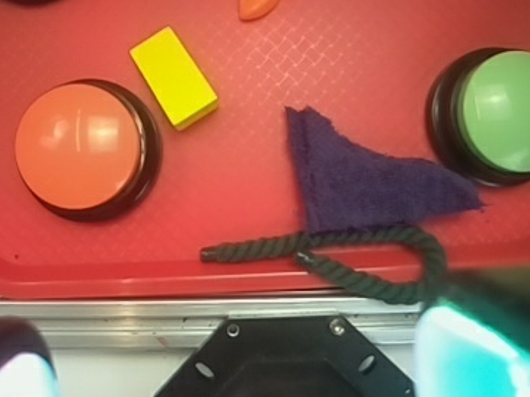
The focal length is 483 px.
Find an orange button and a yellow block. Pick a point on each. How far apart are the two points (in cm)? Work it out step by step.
Orange button: at (84, 149), depth ≈ 28.2 cm
Yellow block: at (174, 78), depth ≈ 29.7 cm
Offset across the image ≈ 6.7 cm
Depth offset = 29.7 − 28.2 = 1.5 cm
Distance = √(offset across the image² + depth offset²) = √(6.7² + 1.5²) = 6.9 cm
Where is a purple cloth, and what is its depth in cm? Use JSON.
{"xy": [367, 182], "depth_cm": 29.1}
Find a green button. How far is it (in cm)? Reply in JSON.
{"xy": [513, 111], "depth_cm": 27.6}
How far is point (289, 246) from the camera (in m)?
0.297
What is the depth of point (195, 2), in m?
0.310
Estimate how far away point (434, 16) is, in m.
0.311
